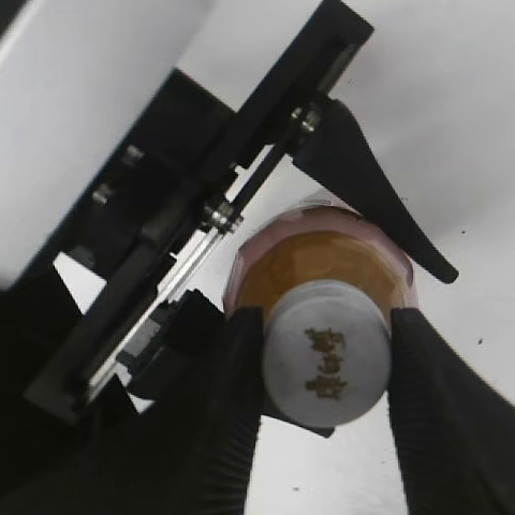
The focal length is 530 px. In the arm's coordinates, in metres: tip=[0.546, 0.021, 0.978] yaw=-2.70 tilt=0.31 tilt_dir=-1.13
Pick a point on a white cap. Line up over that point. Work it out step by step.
White cap: at (327, 351)
Where the gripper would land: (329, 347)
Gap right in the image ≈ -0.001 m
Gap up in the image ≈ 0.004 m
Image right, in the arm's axes = (cos(yaw), sin(yaw)) = (cos(-2.70), sin(-2.70)) = (-0.904, -0.427)
Image up, in the arm's axes = (-sin(yaw), cos(yaw)) = (0.427, -0.904)
Move = gap right × image right + gap up × image up = -0.001 × (-0.904, -0.427) + 0.004 × (0.427, -0.904) = (0.003, -0.003) m
New position = tip + move = (0.546, 0.021) + (0.003, -0.003) = (0.549, 0.018) m
Length of the move = √(0.003² + (-0.003)²) = 0.004 m
Lined up to begin with (within 0.02 m)? 0.004 < 0.02, so yes
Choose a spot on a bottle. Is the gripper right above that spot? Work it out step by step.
Bottle: at (349, 270)
Where the gripper would land: (329, 347)
Gap right in the image ≈ 0.006 m
Gap up in the image ≈ 0.015 m
Image right, in the arm's axes = (cos(yaw), sin(yaw)) = (cos(-2.70), sin(-2.70)) = (-0.904, -0.427)
Image up, in the arm's axes = (-sin(yaw), cos(yaw)) = (0.427, -0.904)
Move = gap right × image right + gap up × image up = 0.006 × (-0.904, -0.427) + 0.015 × (0.427, -0.904) = (0.001, -0.016) m
New position = tip + move = (0.546, 0.021) + (0.001, -0.016) = (0.547, 0.005) m
Length of the move = √(0.001² + (-0.016)²) = 0.016 m
Lined up (within 0.02 m)? 0.016 < 0.02, so yes
